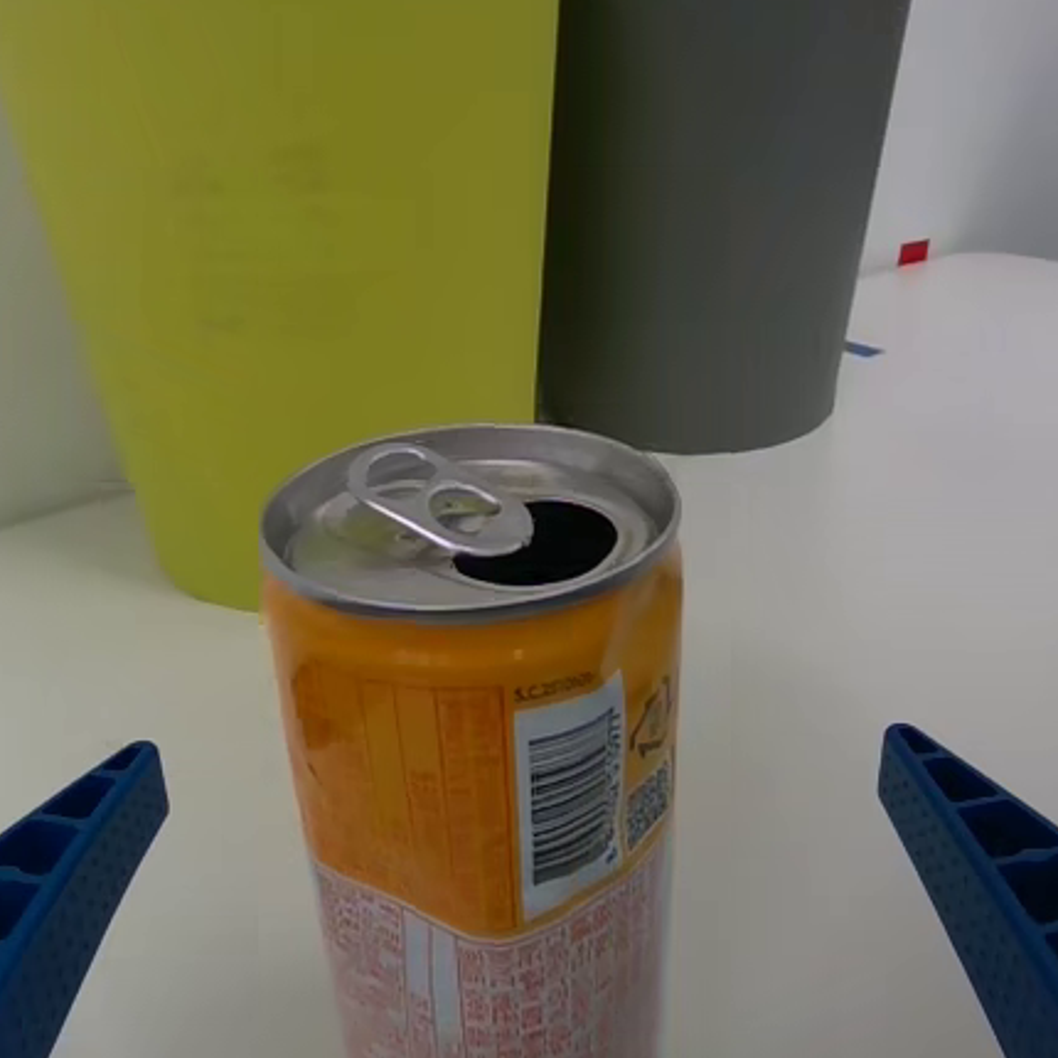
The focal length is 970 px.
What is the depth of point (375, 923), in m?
0.123
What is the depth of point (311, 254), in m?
0.289
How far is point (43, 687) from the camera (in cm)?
31.8
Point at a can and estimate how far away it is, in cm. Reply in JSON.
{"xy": [481, 818], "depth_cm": 10.9}
